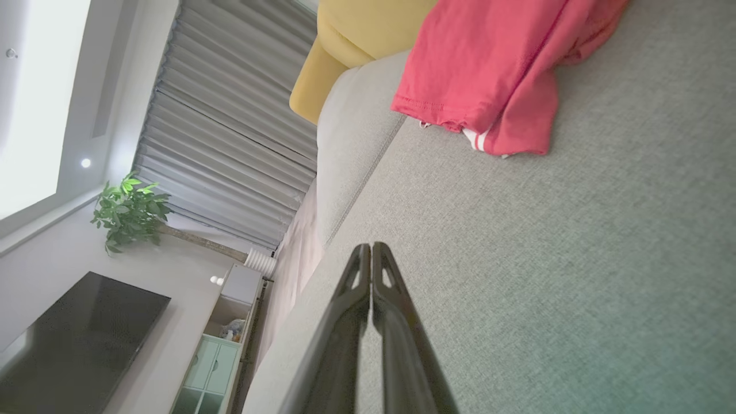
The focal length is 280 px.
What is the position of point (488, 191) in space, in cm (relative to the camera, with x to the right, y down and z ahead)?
(8.0, -2.6, 18.9)

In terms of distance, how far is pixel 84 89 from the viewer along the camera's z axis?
250.1cm

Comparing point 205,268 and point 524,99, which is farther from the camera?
point 205,268

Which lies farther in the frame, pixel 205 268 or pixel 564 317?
pixel 205 268

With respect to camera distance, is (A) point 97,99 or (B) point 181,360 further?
(A) point 97,99

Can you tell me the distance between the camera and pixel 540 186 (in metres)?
0.159

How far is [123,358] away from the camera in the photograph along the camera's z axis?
6.606 ft

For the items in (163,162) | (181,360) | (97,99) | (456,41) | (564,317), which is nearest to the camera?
(564,317)

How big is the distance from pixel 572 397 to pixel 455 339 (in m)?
0.064

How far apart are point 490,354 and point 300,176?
12.605 feet

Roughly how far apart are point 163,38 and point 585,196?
13.187ft

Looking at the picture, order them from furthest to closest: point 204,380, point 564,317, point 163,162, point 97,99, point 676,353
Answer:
point 163,162
point 97,99
point 204,380
point 564,317
point 676,353

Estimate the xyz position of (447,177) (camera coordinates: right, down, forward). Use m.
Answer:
(0.065, -0.044, 0.235)

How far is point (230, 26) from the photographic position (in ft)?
9.630

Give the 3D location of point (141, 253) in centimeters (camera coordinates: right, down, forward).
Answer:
(-238.9, 24.9, 292.6)

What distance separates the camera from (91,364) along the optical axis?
73.60 inches

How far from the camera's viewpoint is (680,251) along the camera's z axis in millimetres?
101

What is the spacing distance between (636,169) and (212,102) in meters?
3.940

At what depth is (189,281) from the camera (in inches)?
116.74

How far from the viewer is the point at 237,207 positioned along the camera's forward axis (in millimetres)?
3855

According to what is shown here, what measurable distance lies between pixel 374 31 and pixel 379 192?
0.835 m

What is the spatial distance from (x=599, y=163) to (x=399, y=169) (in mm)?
210

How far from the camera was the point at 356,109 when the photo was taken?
848 mm
